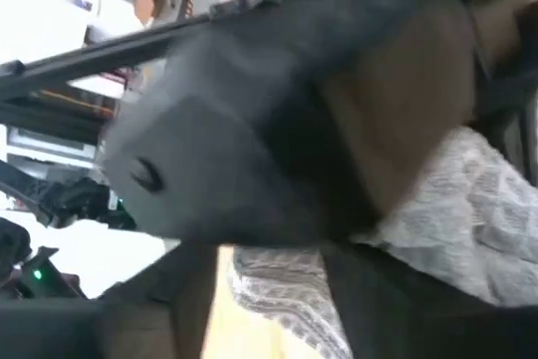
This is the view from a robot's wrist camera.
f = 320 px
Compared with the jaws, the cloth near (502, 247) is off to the right.
